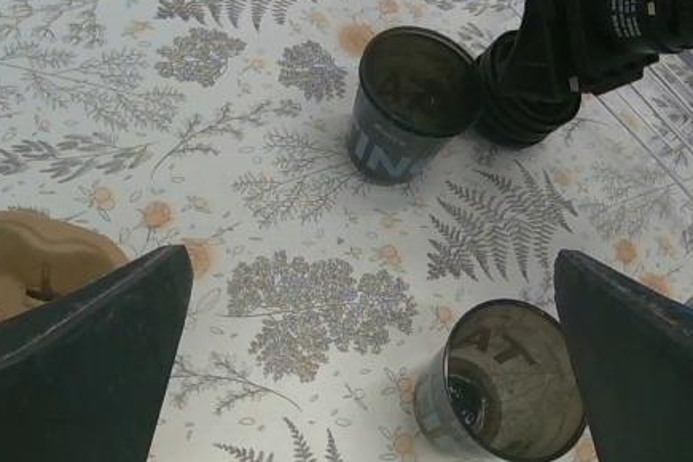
Operator: Check whether the width of the black cup at 422,86 is under 4 centimeters.
Robot: nope
Operator: Tell me how far into the scene the black cup at 422,86 sits, measured from the camera. In centimeters, please. Just the number.
Robot: 45.5
